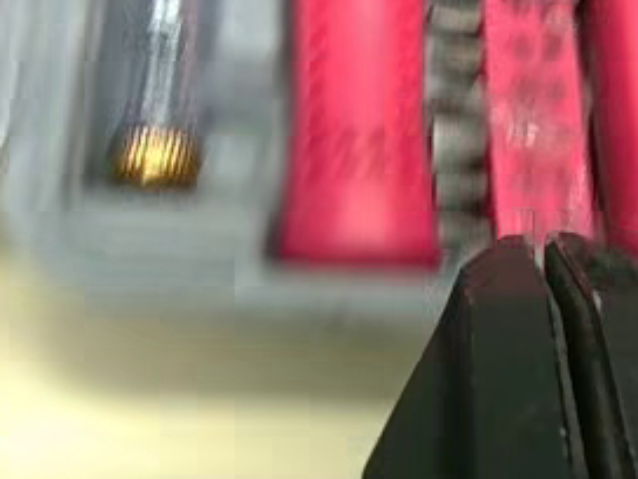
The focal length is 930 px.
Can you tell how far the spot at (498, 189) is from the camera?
Approximately 5.5 inches.

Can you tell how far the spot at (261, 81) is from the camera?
Approximately 5.7 inches.

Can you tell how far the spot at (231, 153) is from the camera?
Approximately 5.6 inches.

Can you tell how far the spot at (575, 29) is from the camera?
Approximately 6.2 inches.

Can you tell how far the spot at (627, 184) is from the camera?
Approximately 5.6 inches.

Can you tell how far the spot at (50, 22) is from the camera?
Approximately 5.5 inches.

